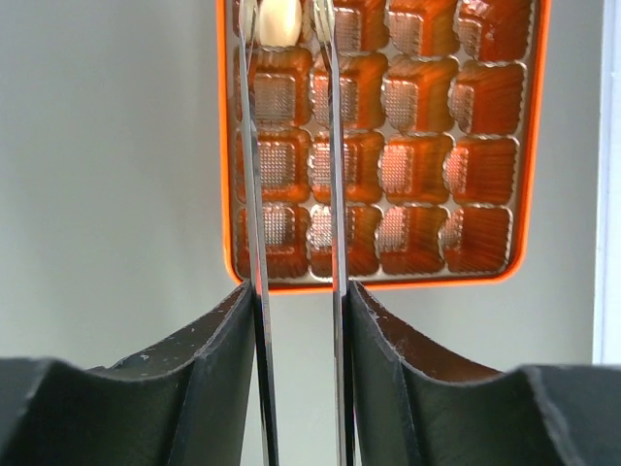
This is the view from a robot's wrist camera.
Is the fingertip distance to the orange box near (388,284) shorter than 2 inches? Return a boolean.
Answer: False
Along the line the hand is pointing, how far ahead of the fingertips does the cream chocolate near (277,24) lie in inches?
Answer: 5.5 inches.
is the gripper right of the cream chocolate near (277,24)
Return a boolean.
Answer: True
